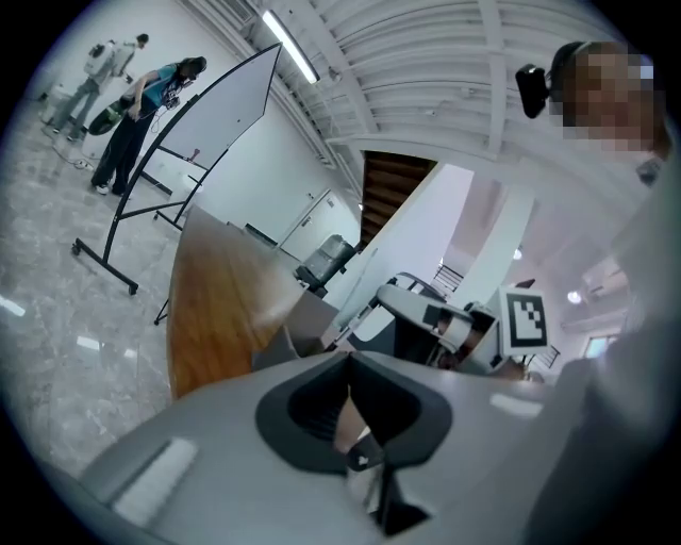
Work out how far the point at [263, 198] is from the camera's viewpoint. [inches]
111.6 in.
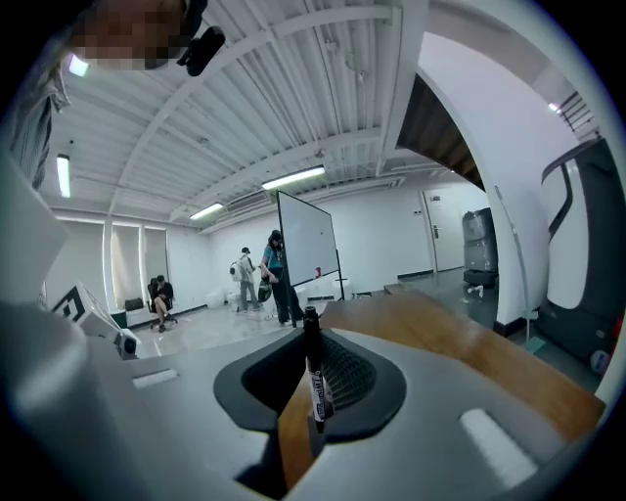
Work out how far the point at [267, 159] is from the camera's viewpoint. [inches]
85.4 in.
